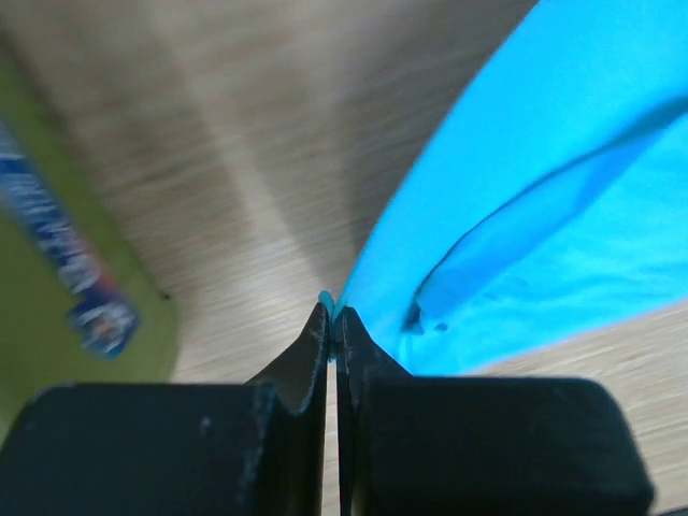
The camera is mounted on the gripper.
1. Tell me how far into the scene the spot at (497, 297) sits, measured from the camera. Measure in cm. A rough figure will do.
29 centimetres
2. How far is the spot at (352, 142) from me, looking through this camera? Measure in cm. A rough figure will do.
26 centimetres
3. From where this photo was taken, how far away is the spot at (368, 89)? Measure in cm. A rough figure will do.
25 centimetres
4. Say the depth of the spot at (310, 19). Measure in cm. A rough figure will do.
23 centimetres
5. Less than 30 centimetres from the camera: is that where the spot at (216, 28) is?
yes
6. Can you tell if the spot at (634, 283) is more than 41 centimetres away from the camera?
no
